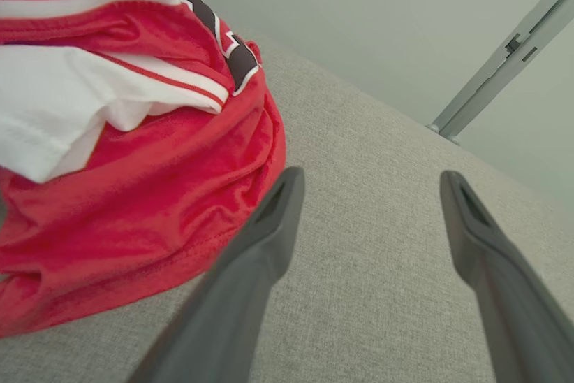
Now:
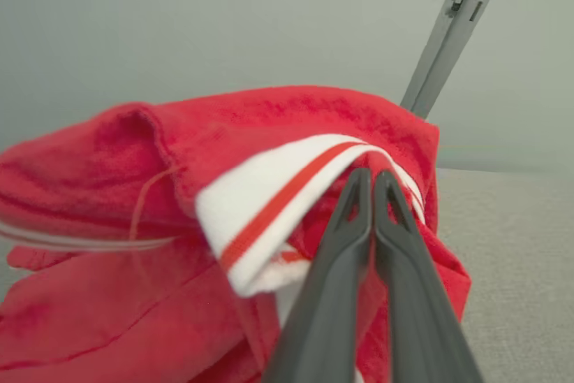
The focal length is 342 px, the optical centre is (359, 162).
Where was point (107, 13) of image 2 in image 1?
out of view
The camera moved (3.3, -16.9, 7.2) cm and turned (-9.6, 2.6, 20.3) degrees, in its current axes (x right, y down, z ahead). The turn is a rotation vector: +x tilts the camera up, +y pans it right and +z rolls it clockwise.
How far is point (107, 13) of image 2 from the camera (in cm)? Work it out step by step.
In image 1: out of view, so can't triangulate
Depth ≈ 42.0 cm
